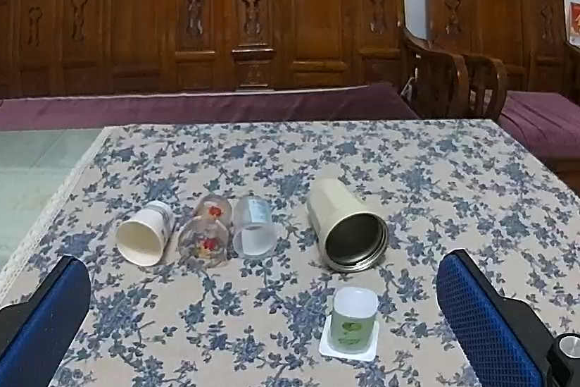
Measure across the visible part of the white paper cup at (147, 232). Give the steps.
Real size ≈ 6.6 cm
Opposite edges: (122, 222), (168, 240)
Size in pixels = √((168 - 122)² + (240 - 222)²) = 49 px
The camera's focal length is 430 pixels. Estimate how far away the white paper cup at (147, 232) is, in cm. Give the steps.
Depth = focal length · real size / size in pixels = 430 · 6.6 / 49 = 57.9 cm
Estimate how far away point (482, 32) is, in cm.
160.7
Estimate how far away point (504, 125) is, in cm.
120.6
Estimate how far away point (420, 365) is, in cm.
39.8
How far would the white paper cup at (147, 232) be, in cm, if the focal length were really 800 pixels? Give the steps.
Depth = focal length · real size / size in pixels = 800 · 6.6 / 49 = 107.8 cm
